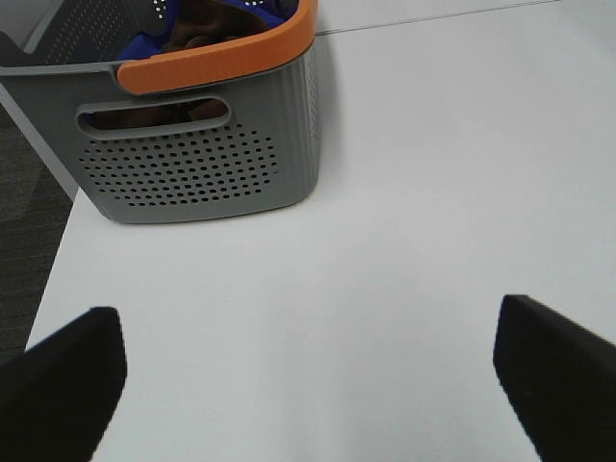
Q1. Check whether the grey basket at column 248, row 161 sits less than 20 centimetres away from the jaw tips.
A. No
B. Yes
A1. A. No

